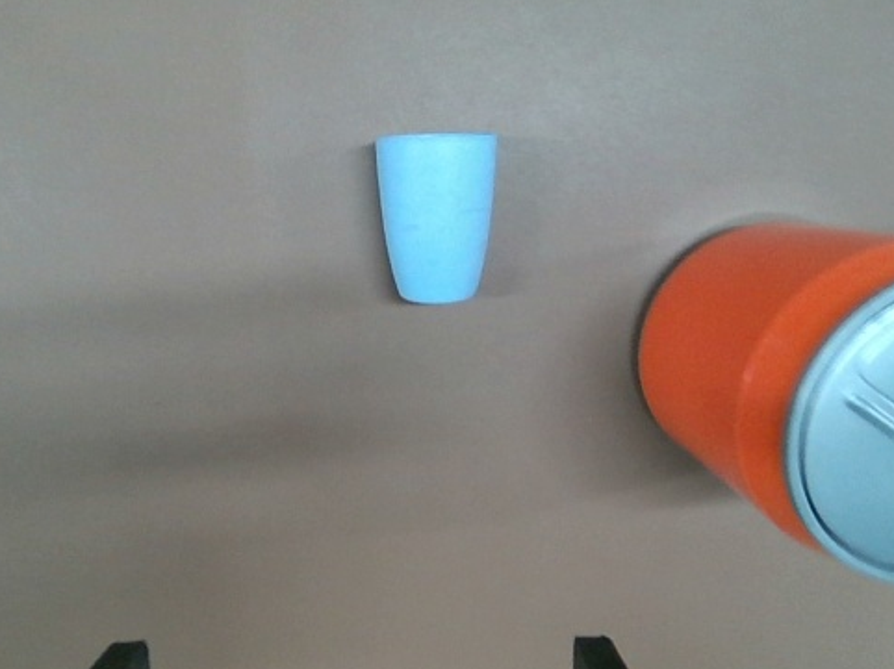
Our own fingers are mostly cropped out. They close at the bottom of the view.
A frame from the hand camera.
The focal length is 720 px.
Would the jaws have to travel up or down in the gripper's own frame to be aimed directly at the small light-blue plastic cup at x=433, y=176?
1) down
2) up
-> 2) up
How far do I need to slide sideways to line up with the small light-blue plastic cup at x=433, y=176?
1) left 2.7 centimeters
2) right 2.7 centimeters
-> 2) right 2.7 centimeters
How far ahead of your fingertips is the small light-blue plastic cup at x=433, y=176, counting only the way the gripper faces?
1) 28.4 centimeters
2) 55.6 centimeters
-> 1) 28.4 centimeters
